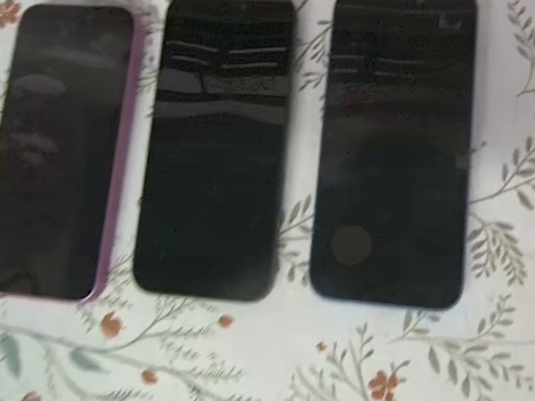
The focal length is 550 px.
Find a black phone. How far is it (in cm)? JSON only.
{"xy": [219, 115], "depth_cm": 27.3}
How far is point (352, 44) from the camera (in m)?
0.270
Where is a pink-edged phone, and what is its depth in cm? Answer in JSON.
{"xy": [51, 204], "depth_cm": 27.8}
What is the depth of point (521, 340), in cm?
24.3
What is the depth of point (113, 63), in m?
0.284
